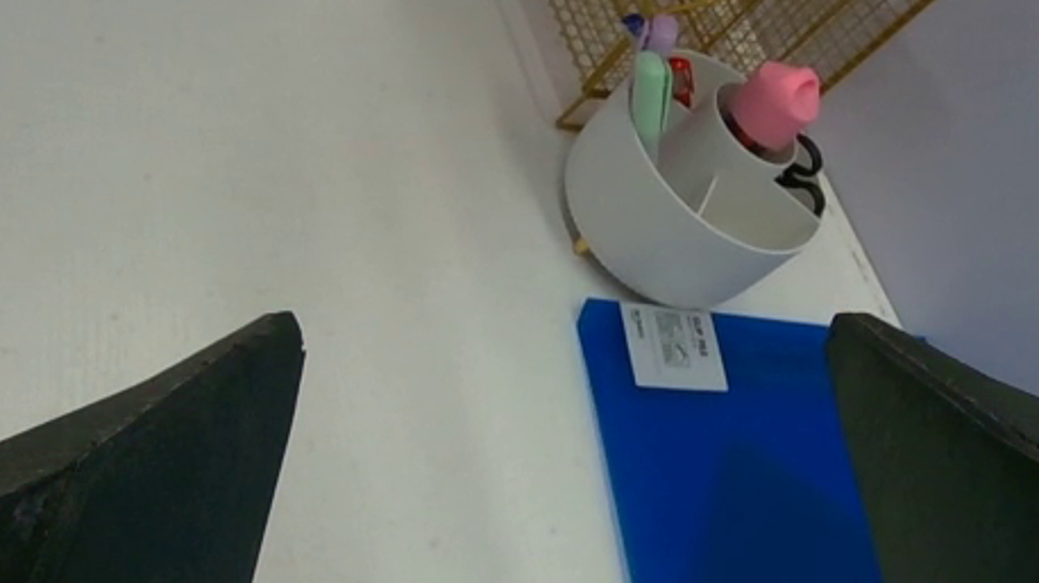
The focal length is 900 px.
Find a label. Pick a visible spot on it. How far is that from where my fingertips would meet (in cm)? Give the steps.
Where the fingertips would meet: at (561, 341), depth: about 14.9 cm
Label: at (670, 341), depth: about 53.5 cm
Ahead = object depth - fingertip depth = 53.5 - 14.9 = 38.6 cm
Right of the fingertips: about 6.0 cm
Down from the fingertips: about 6.1 cm
Straight-line distance = sqrt(ahead^2 + right^2 + down^2) = sqrt(38.6^2 + 6.0^2 + 6.1^2) = 39.5 cm
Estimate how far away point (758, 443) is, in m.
0.54
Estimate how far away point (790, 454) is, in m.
0.55
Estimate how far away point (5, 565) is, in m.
0.07
